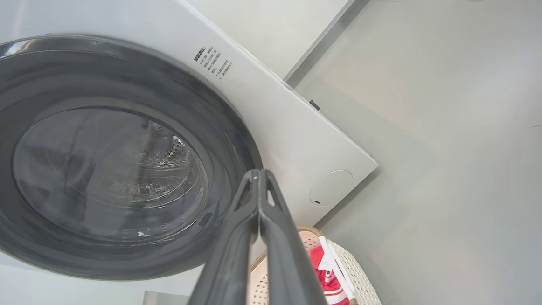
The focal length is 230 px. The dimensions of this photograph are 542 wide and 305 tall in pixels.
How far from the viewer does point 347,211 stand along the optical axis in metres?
0.600

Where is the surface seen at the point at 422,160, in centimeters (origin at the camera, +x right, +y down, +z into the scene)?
(34.4, 1.8, 51.9)

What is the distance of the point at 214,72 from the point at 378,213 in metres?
0.467

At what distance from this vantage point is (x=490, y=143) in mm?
433

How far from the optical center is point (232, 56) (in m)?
0.348

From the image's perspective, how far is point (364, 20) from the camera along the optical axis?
3.258 ft

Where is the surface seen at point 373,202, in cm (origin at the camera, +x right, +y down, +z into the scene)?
(25.3, 12.2, 55.7)

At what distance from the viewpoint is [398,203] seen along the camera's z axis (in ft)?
1.678

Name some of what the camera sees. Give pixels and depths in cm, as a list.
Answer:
- basket (366, 293): 39.6 cm

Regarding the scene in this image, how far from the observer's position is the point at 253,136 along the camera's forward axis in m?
0.420

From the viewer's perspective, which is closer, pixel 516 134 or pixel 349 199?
pixel 516 134

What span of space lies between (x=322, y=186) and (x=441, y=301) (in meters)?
0.298

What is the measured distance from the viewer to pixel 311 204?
0.554 m

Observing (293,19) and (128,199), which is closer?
(128,199)

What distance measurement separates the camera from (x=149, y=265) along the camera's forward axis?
0.498 metres

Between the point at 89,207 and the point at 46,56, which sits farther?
the point at 89,207

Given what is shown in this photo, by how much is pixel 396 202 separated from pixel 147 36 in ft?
1.836

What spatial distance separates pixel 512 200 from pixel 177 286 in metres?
0.753
